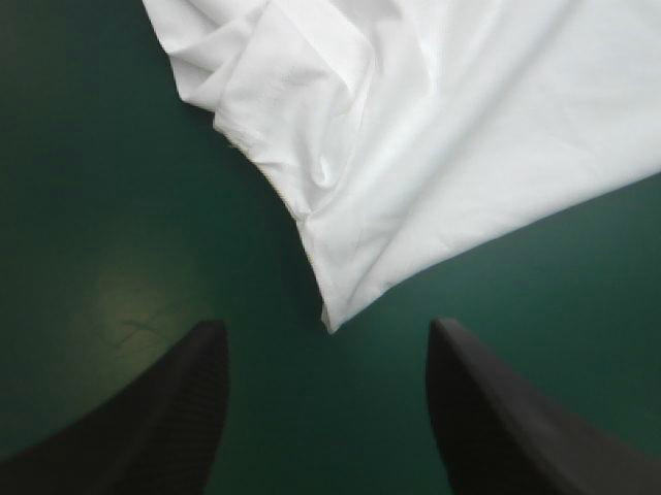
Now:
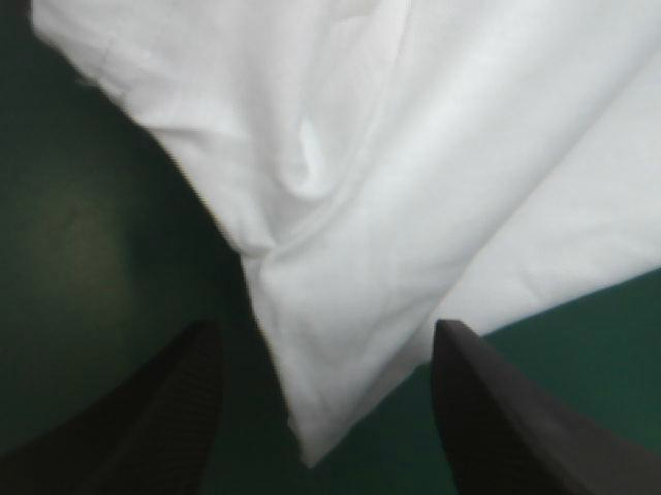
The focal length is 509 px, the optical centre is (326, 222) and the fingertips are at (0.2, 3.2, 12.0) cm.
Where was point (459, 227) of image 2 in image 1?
[393, 200]
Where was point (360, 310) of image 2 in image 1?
[350, 238]
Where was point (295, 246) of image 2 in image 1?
[320, 211]
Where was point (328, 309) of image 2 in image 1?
[335, 238]
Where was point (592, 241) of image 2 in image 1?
[473, 216]
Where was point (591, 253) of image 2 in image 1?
[474, 222]
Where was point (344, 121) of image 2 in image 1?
[339, 154]
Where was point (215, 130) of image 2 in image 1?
[285, 163]
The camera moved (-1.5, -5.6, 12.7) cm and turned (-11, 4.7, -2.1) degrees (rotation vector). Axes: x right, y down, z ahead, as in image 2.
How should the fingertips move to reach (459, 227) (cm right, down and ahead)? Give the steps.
Same point in image 1: (393, 200)
Lens distortion: small
With the camera's turn undone = (393, 200) rotated by (11, -4.7, 2.1) degrees = (355, 102)
Shift in y = 102 - 227 = -125 px
Pixels from centre = 102 - 222 = -120 px
Depth = (focal length · move down - pixels from centre · move ahead) / shift = (509 · (-5.6) - (-120) · 12.7) / (-125) = (-2850.4 - (-1524)) / (-125) = -1326.4 / (-125) = 10.6 cm
Right of the camera = (x - centre x) · depth / focal length = (459 - 326) · 10.6 / 509 = 2.8 cm
Down from the camera = (y - centre y) · depth / focal length = (227 - 222) · 10.6 / 509 = 0.1 cm
From the fingertips = (right, down, depth) - fingertips = (2.8, 0.1, 10.6) - (0.2, 3.2, 12.0) = (2.6, -3.1, -1.4) cm
Between the fingers? no
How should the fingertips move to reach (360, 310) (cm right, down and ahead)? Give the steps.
Same point in image 1: (350, 238)
Lens distortion: small
With the camera's turn undone = (350, 238) rotated by (11, -4.7, 2.1) degrees = (309, 140)
Shift in y = 140 - 310 = -170 px
Pixels from centre = 140 - 222 = -82 px
Depth = (focal length · move down - pixels from centre · move ahead) / shift = (509 · (-5.6) - (-82) · 12.7) / (-170) = (-2850.4 - (-1041.4)) / (-170) = -1809 / (-170) = 10.6 cm
Right of the camera = (x - centre x) · depth / focal length = (360 - 326) · 10.6 / 509 = 0.7 cm
Down from the camera = (y - centre y) · depth / focal length = (310 - 222) · 10.6 / 509 = 1.8 cm
From the fingertips = (right, down, depth) - fingertips = (0.7, 1.8, 10.6) - (0.2, 3.2, 12.0) = (0.5, -1.4, -1.4) cm
Between the fingers? maybe
